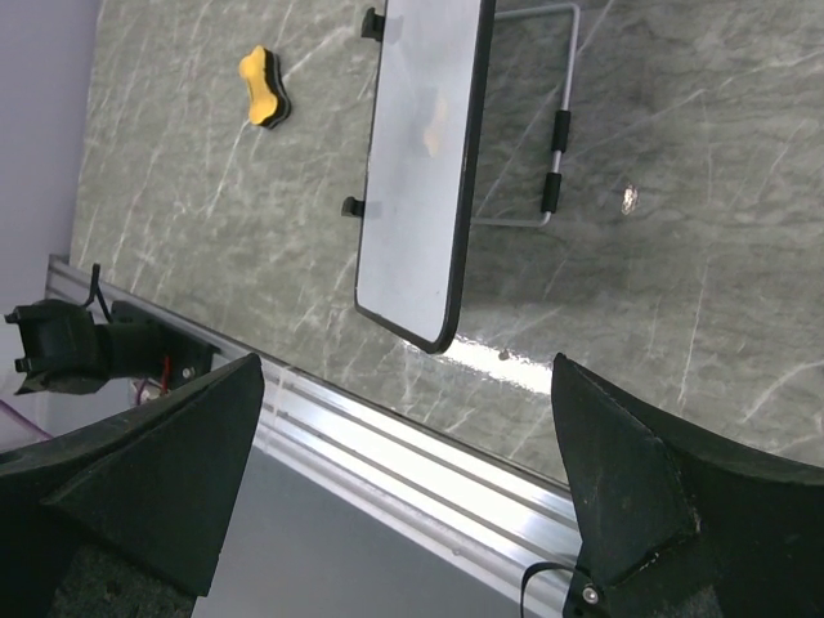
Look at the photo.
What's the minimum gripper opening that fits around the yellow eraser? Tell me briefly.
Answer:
About 1.3 inches across.
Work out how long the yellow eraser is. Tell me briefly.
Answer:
It measures roughly 3.1 inches.
